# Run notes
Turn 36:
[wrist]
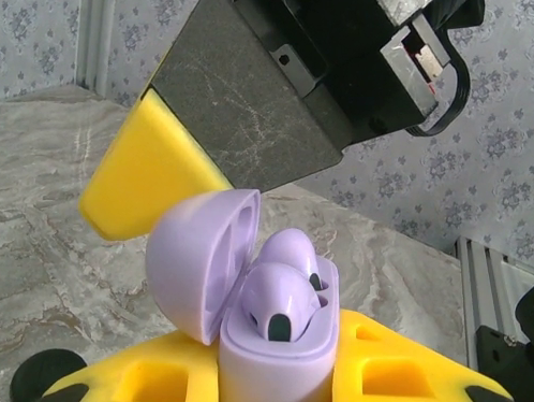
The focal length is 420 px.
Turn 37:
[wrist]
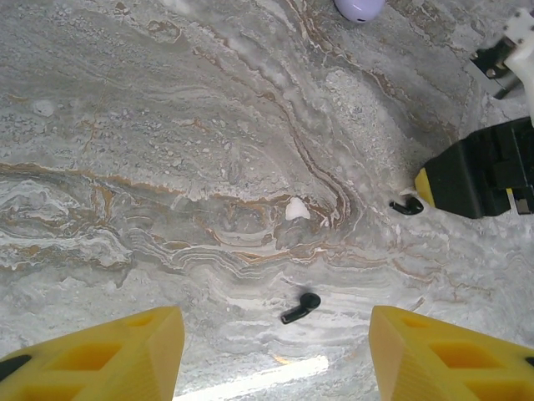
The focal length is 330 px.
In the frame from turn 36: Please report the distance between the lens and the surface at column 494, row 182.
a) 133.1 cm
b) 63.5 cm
b
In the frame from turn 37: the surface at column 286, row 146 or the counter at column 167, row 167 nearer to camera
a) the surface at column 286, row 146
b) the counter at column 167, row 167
b
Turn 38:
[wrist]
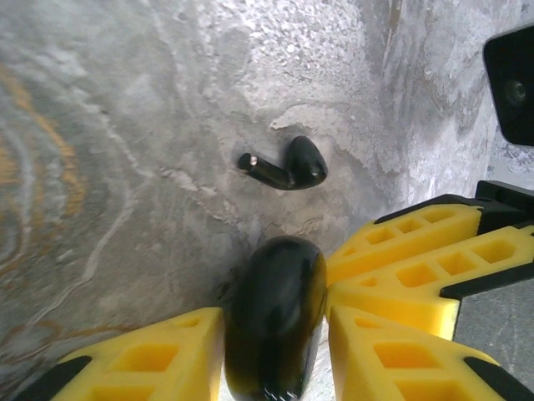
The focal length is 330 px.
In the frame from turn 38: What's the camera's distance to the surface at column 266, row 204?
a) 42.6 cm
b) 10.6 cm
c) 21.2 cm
b
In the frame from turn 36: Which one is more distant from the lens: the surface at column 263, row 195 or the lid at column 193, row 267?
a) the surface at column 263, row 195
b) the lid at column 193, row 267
a
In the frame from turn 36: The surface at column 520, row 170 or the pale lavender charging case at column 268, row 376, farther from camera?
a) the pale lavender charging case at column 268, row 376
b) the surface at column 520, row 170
b
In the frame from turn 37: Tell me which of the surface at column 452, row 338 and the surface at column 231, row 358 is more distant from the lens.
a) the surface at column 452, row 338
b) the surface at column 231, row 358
b
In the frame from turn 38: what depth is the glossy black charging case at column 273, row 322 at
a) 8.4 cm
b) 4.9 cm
a
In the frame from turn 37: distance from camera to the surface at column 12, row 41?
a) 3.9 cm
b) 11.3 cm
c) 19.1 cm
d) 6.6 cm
c
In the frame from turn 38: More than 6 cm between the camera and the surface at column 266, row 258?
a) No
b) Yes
b
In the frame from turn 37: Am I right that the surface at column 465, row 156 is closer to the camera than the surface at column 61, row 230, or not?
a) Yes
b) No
b
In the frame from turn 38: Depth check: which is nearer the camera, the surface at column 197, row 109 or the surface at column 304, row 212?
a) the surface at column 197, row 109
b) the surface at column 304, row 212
a
